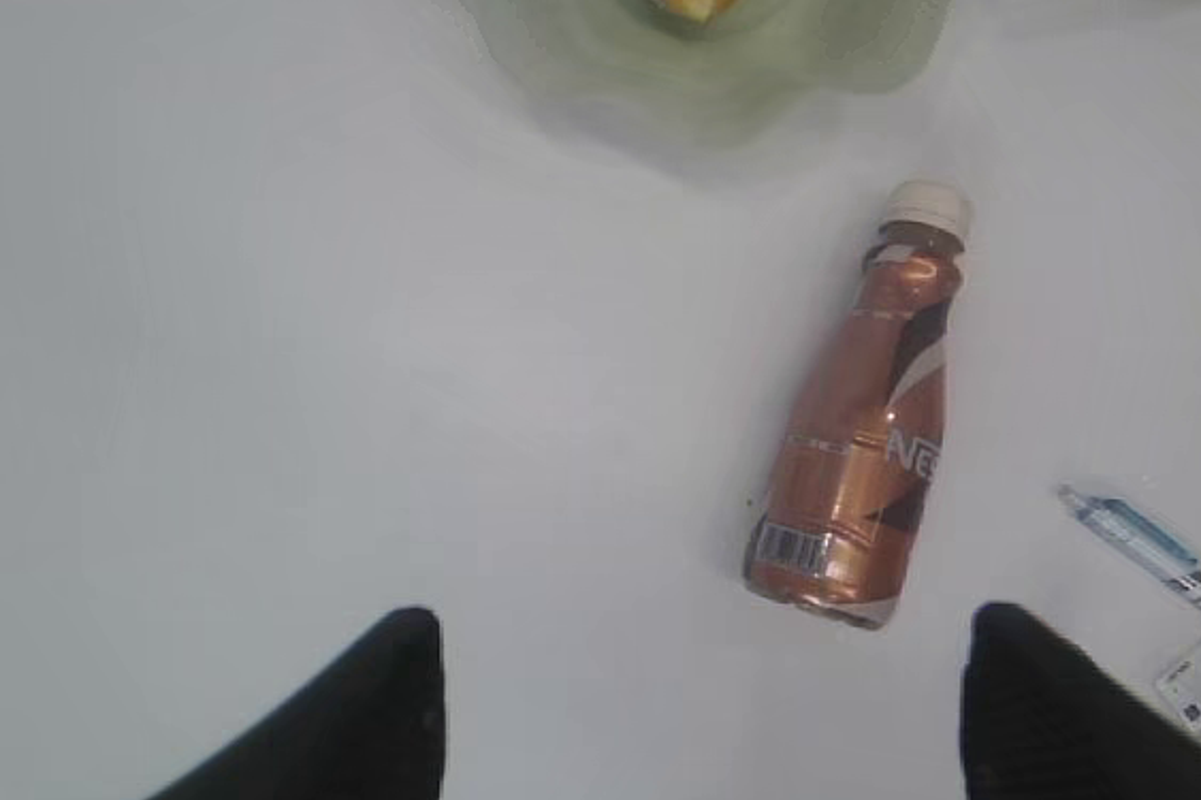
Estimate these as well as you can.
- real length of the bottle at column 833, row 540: 16.3 cm
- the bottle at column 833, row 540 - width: 4.9 cm
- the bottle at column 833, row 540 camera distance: 35.9 cm
